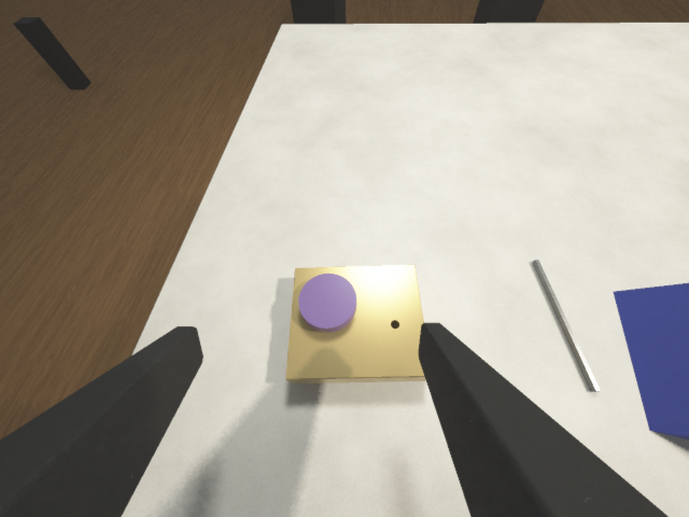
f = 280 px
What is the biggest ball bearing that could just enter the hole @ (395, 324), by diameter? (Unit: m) Roughly 0.005 m.
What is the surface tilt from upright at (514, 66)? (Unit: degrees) Roughly 90 degrees.
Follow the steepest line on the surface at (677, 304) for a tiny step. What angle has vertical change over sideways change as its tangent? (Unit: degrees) Roughly 46 degrees.
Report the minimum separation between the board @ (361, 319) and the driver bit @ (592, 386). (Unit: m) Roughly 0.080 m.
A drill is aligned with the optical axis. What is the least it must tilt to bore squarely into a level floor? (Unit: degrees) Roughly 30 degrees.
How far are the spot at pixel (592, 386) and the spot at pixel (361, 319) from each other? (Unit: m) Roughly 0.122 m.
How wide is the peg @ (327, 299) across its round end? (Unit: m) Roughly 0.031 m.
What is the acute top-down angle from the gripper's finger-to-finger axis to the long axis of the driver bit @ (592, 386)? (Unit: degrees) Roughly 88 degrees.
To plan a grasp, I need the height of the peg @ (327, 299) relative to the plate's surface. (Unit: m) Roughly 0.008 m.
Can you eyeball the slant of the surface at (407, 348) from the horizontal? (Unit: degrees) Roughly 0 degrees.
